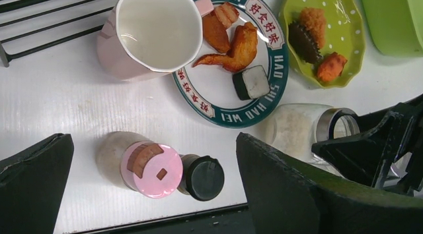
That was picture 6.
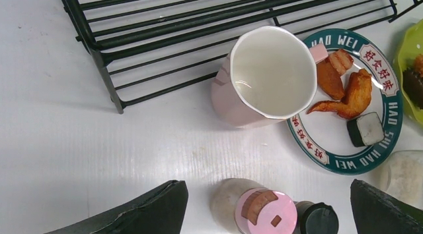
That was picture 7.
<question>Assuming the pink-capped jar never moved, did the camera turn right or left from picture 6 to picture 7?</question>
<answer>left</answer>
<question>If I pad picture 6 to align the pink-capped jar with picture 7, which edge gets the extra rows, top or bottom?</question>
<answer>top</answer>
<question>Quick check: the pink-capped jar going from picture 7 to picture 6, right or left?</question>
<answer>left</answer>
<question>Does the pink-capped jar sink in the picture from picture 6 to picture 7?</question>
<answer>yes</answer>
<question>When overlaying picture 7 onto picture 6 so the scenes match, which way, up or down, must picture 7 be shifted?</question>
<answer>up</answer>
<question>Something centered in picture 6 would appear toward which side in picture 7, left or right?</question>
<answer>right</answer>
